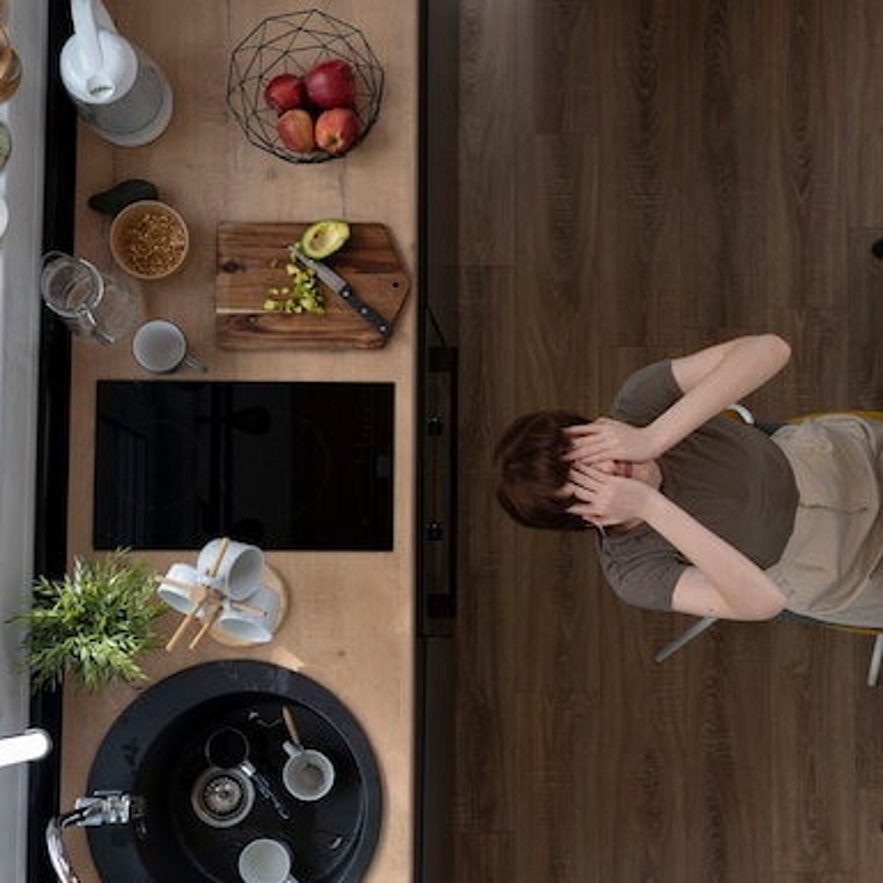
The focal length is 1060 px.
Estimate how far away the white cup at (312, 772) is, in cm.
198.1
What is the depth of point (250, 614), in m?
1.830
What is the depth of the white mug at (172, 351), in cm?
195.4
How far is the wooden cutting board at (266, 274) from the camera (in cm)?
199.0
